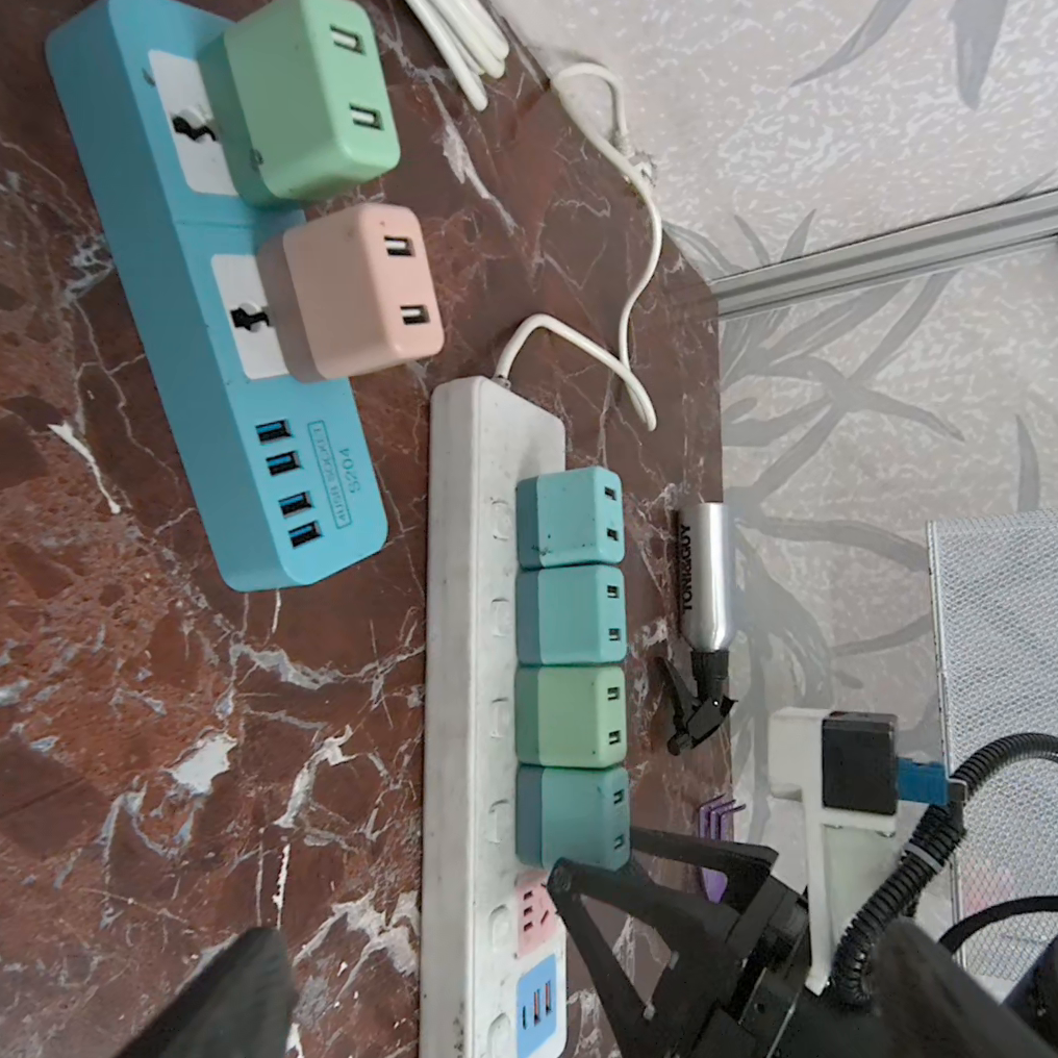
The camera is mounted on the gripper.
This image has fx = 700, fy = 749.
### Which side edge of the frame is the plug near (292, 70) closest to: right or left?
Left.

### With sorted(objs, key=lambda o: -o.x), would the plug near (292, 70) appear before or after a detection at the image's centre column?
After.

